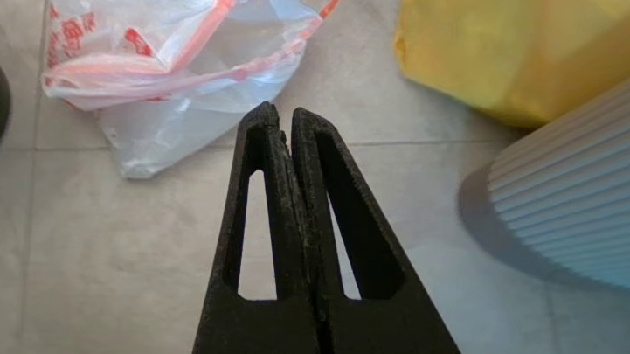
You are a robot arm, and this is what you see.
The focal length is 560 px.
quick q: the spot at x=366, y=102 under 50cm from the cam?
No
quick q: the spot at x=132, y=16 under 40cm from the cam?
No
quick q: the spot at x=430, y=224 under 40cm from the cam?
No
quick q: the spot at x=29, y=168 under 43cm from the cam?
No
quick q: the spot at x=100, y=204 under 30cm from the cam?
No
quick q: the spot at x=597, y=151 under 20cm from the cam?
No
